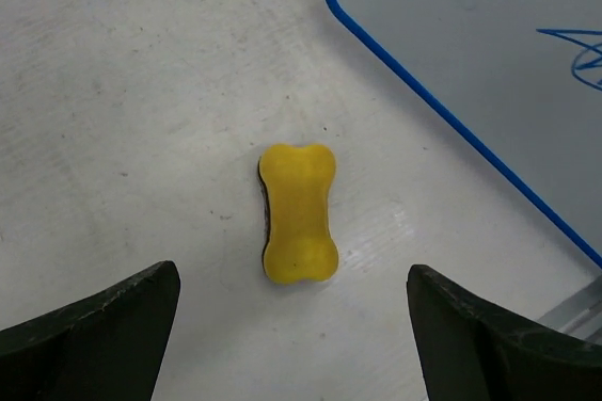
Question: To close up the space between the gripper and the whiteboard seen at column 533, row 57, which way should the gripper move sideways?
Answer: Right.

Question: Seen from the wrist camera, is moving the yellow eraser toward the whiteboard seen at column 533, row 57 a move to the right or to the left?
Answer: Right.

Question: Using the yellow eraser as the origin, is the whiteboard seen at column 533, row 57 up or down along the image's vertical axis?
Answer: Up.

